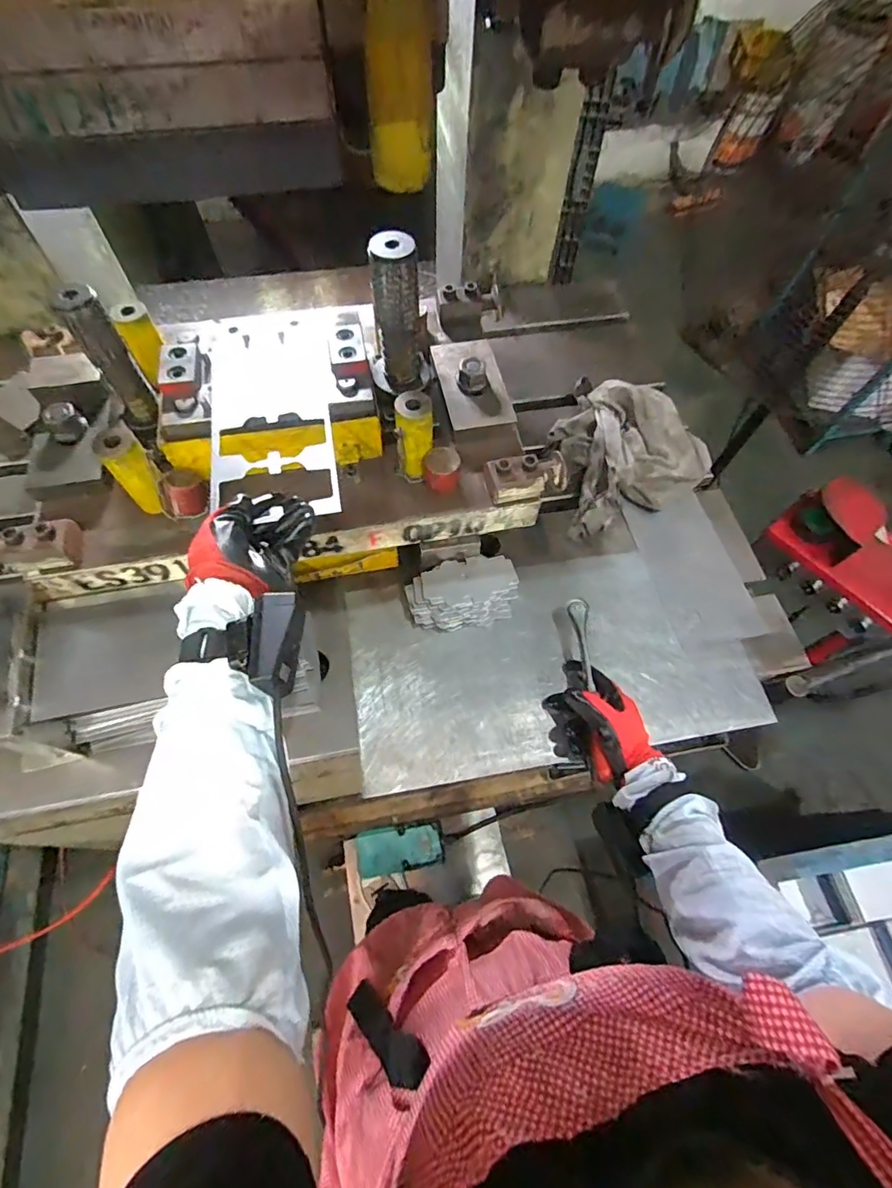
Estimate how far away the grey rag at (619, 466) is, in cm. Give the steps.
Opposite edges: (573, 521), (711, 467)
Actual size ~ 22.0 cm
Size in pixels = sqrt((711 - 573)**2 + (521 - 467)**2) = 148 px
Focal length ~ 520 px
Depth = focal length * actual size / size in pixels = 520 * 22.0 / 148 = 77.3 cm
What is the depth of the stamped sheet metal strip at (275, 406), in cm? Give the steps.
Opposite edges: (315, 323), (315, 514)
Actual size ~ 20.3 cm
Size in pixels = 514 - 323 = 191 px
Depth = focal length * actual size / size in pixels = 520 * 20.3 / 191 = 55.3 cm
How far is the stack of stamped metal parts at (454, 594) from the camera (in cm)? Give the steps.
Opposite edges: (406, 603), (519, 586)
Actual size ~ 14.6 cm
Size in pixels = sqrt((519 - 406)**2 + (603 - 586)**2) = 114 px
Depth = focal length * actual size / size in pixels = 520 * 14.6 / 114 = 66.6 cm
